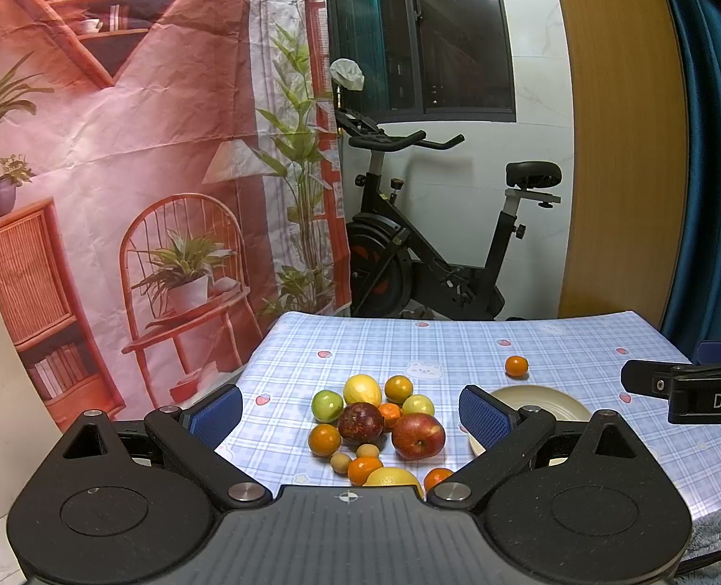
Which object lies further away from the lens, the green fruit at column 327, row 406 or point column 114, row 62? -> Point column 114, row 62
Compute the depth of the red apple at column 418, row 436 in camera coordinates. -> Around 34.9 centimeters
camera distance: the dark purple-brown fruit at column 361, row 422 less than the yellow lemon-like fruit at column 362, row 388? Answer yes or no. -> Yes
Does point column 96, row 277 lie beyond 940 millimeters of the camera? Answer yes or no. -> No
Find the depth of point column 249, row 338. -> Around 101.6 centimeters
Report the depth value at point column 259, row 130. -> Around 88.7 centimeters
